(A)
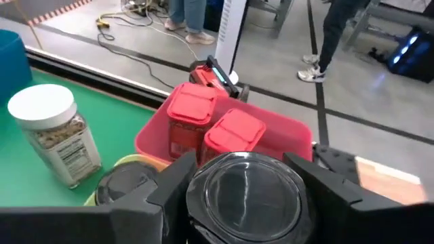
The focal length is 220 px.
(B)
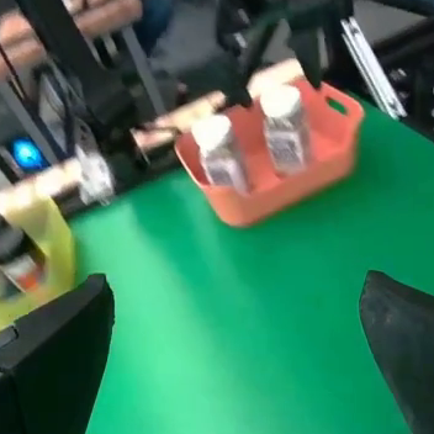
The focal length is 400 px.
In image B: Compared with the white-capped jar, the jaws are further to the left in the image.
